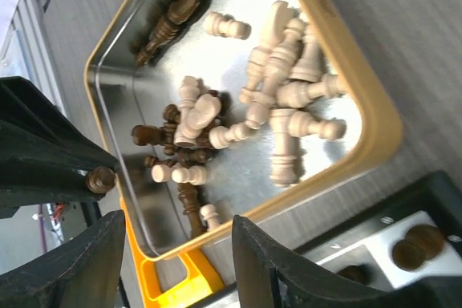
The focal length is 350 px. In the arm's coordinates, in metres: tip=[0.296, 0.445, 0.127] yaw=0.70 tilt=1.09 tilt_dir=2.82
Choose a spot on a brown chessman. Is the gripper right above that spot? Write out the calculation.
Brown chessman: at (187, 188)
Going straight down, the gripper lands at: (288, 205)
Error right in the image: about -0.087 m
Error up in the image: about 0.007 m
Image right, in the arm's axes = (cos(yaw), sin(yaw)) = (cos(0.70), sin(0.70)) = (0.765, 0.644)
Image up, in the arm's axes = (-sin(yaw), cos(yaw)) = (-0.644, 0.765)
Move = error right * image right + error up * image up = -0.087 * (0.765, 0.644) + 0.007 * (-0.644, 0.765) = (-0.071, -0.051) m
Target = tip + move = (0.296, 0.445) + (-0.071, -0.051) = (0.225, 0.394) m
Distance to move = sqrt((-0.071)^2 + (-0.051)^2) = 0.087 m
Lined up (within 0.02 m)? 0.087 >= 0.02, so no
